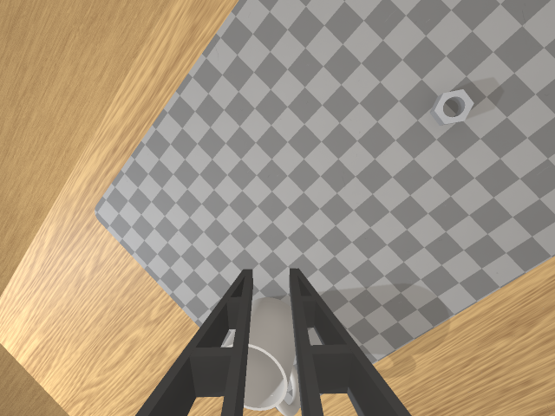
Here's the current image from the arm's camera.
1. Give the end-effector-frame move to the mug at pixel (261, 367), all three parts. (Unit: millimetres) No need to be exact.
13 to the left, 206 down, 113 forward
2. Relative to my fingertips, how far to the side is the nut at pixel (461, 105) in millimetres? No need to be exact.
165 to the right
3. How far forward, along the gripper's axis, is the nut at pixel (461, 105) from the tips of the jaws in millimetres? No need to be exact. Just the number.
134
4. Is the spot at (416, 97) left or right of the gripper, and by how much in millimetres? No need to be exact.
134 to the right
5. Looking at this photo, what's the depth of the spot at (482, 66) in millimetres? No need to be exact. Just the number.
223
